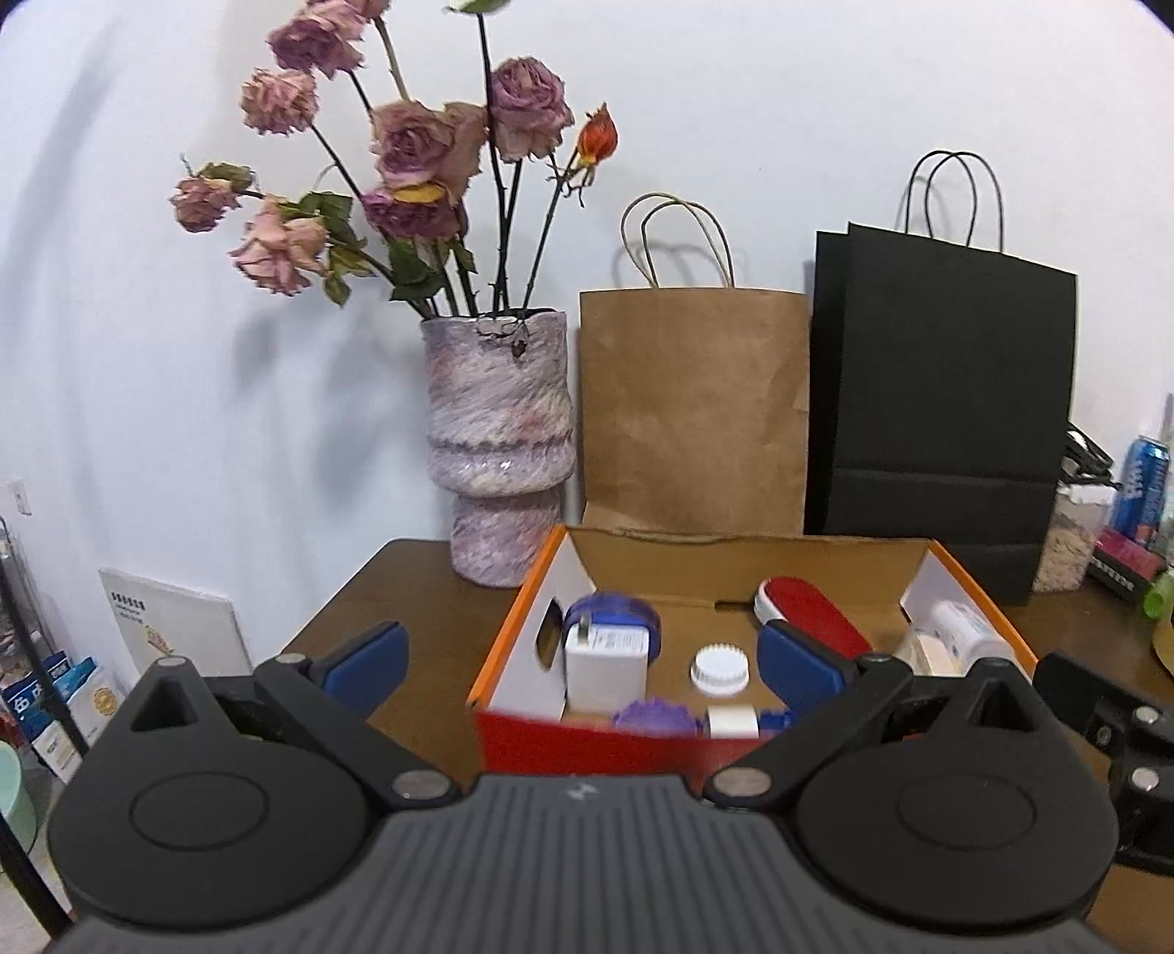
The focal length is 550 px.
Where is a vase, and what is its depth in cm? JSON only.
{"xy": [499, 398], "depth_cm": 41.8}
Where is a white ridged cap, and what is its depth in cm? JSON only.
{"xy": [719, 671], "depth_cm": 34.8}
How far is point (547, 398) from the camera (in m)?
0.441
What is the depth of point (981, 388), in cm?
37.0
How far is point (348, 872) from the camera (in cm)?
4.1
